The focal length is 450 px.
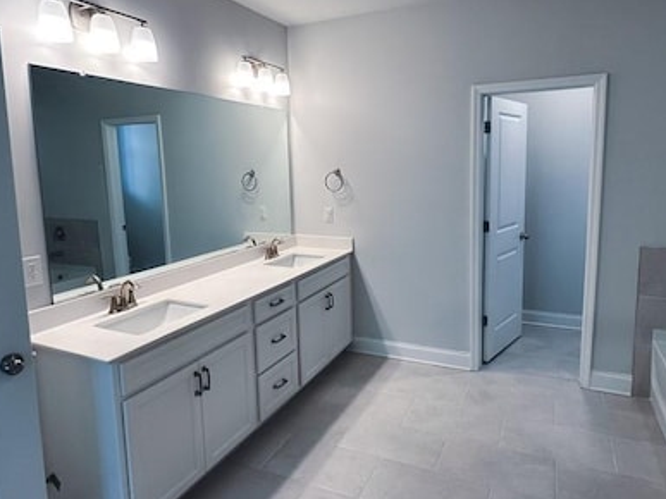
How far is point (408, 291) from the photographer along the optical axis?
3381 millimetres

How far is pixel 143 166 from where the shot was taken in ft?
7.97

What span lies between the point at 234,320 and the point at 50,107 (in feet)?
4.06

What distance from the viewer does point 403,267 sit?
11.0 ft

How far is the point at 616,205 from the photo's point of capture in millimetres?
2647

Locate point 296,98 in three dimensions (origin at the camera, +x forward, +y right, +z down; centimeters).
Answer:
(346, -28, -120)

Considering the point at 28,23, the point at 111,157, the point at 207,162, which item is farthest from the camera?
the point at 207,162

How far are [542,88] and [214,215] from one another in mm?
2253

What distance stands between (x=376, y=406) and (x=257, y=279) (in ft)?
3.55

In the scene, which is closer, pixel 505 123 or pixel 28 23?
pixel 28 23

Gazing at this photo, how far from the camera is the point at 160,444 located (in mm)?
1918

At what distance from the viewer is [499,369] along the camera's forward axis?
330 cm

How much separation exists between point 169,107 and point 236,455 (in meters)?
1.91

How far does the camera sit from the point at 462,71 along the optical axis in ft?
9.49

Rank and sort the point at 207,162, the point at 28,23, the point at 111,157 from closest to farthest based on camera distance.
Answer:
the point at 28,23 → the point at 111,157 → the point at 207,162

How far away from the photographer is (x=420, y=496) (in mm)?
2128

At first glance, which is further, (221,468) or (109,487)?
(221,468)

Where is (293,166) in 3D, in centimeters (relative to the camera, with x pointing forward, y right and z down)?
(359, -31, -69)

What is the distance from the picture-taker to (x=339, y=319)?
3391 millimetres

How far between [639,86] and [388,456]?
2.53m

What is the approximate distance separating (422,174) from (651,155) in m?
1.40

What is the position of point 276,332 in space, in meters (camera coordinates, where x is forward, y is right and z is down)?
(2.61, -0.31, 0.46)

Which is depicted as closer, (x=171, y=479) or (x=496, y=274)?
(x=171, y=479)
